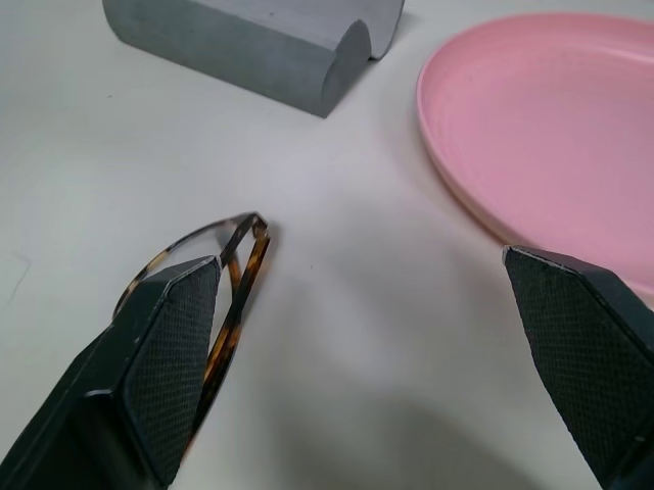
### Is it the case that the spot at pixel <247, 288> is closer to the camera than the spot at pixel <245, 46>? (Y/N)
Y.

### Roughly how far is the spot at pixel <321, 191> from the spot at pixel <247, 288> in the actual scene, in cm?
Approx. 5.8 centimeters.

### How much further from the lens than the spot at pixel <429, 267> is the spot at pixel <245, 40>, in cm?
Approx. 4.7 centimeters.

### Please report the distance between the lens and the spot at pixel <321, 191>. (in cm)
Approx. 18.1 centimeters.

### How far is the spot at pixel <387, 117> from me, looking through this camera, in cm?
Approx. 21.3 centimeters.

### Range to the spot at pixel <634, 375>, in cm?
Approx. 6.0 centimeters.

